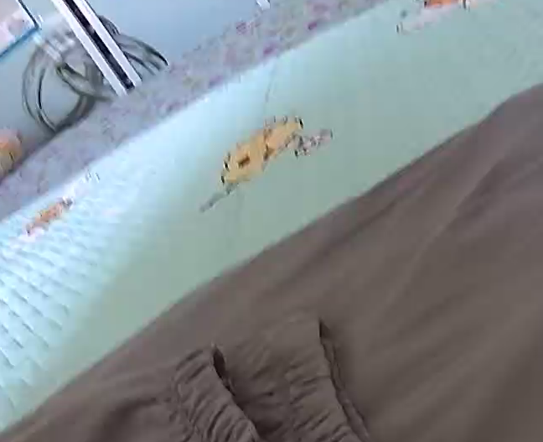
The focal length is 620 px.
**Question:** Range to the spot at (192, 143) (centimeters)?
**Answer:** Along the camera's viewing axis, the spot at (192, 143) is 68.7 centimeters out.

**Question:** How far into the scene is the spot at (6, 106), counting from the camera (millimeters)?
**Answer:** The range from the camera to the spot at (6, 106) is 2582 millimeters.

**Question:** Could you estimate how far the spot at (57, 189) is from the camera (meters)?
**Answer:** The spot at (57, 189) lies at roughly 0.971 meters from the camera.

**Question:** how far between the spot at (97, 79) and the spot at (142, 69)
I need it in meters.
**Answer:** Between the spot at (97, 79) and the spot at (142, 69), the distance is 0.193 meters.

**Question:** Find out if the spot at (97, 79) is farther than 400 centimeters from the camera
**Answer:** Nope.

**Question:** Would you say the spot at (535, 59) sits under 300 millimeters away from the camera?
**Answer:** Nope.

